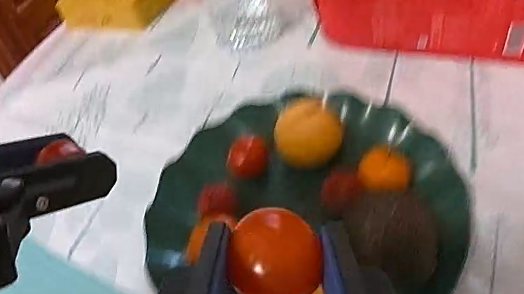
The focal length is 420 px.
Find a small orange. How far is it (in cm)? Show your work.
Location: (383, 169)
Edges: (356, 168), (412, 168)
Span in the image = 412 − 356 = 56 px
True span ≈ 4.2 cm
Distance = focal length × true span / span in the image = 420 × 4.2 / 56 = 31.5 cm
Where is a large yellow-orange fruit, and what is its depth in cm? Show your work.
Location: (308, 131)
Edges: (282, 159), (332, 109)
Span in the image = √((332 − 282)² + (159 − 109)²) = 71 px
True span ≈ 5.5 cm
Distance = focal length × true span / span in the image = 420 × 5.5 / 71 = 32.5 cm
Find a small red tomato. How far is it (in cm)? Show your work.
Location: (247, 156)
Edges: (246, 178), (249, 135)
Span in the image = √((249 − 246)² + (178 − 135)²) = 43 px
True span ≈ 3.5 cm
Distance = focal length × true span / span in the image = 420 × 3.5 / 43 = 34.2 cm
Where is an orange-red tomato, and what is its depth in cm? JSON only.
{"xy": [274, 255], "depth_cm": 10.5}
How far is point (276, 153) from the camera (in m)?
0.356
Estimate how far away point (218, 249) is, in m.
0.101
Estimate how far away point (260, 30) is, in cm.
46.6
